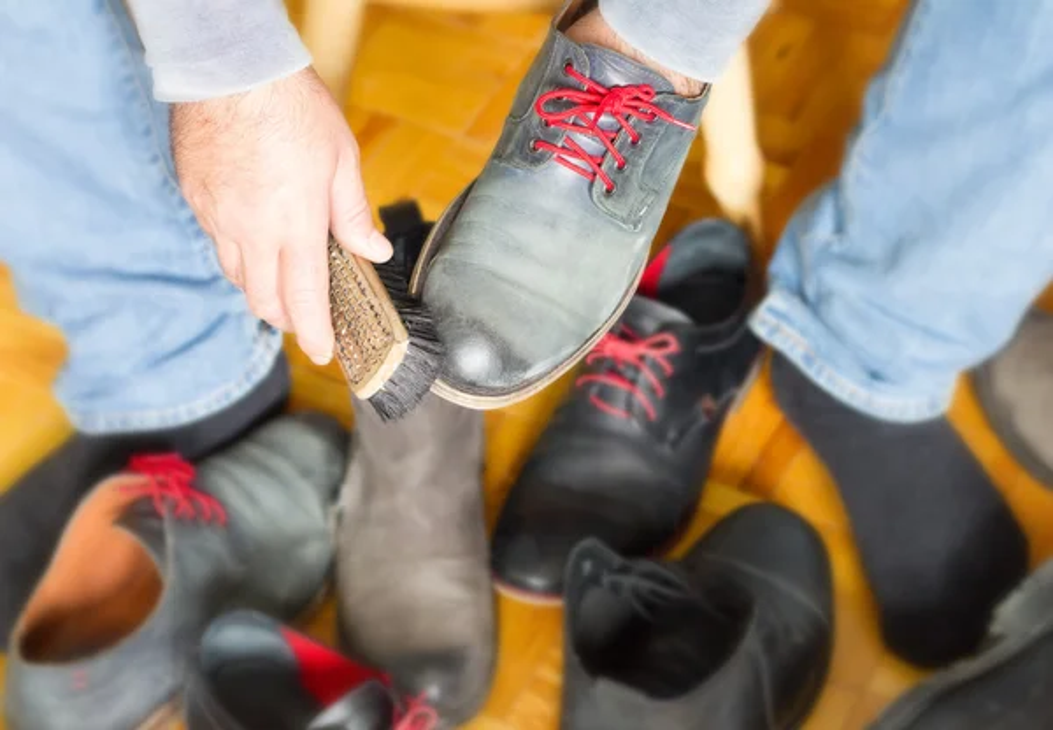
Quick one: is the black boot with red lace at column 637, row 420 under 50 millimeters wide? -> no
what depth is the shoe brush at column 383, row 325 at
I need it in mm. Leave out the unit. -> 729
distance the shoe brush at column 383, row 325 and the grey sock at column 913, row 520
I need it in mm. Leave out the unit. -> 431
Please work out how wide the grey sock at column 913, row 520 is. I need it in mm. Leave out the unit. -> 92
Before the grasp: does the shoe brush at column 383, row 325 fit within a 100 millimeters grip aperture? -> yes
